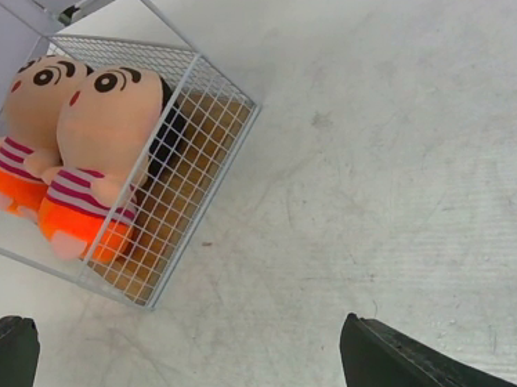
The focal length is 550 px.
The distance separating the peach-skinned stuffed toy seen at (13, 185) from the fingertips is 44 centimeters.
